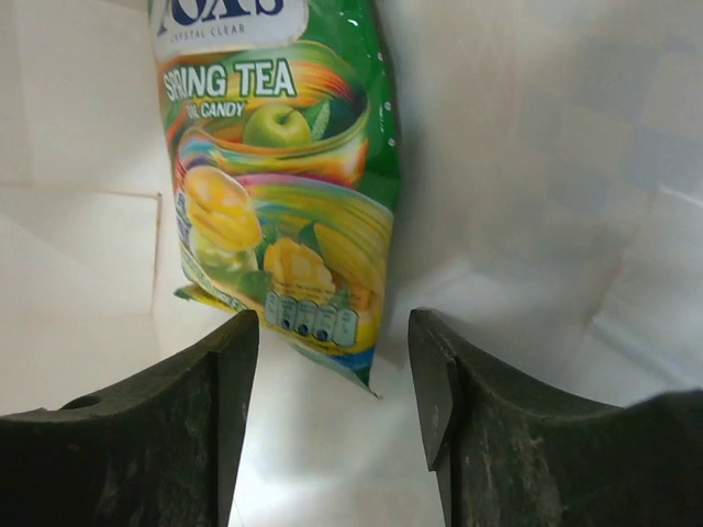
The green-yellow candy packet at [276, 198] is how far from the point at [614, 111]? Answer in millimeters. 98
The point at [177, 29] is how far from the point at [430, 410]? Answer in millimeters. 148
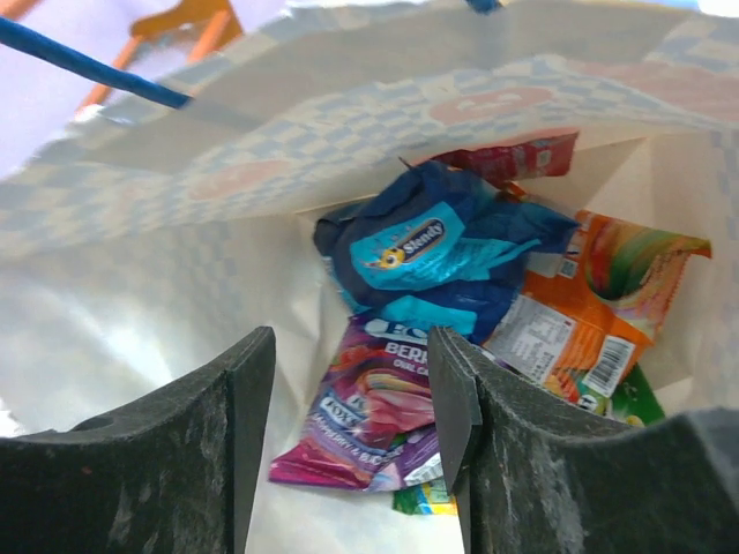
The blue packet at [422, 247] is how far from the purple berry packet at [375, 409]? Answer in millimeters. 102
The orange bag at [577, 324] is how far from the red packet at [514, 156]? Answer in millimeters. 116
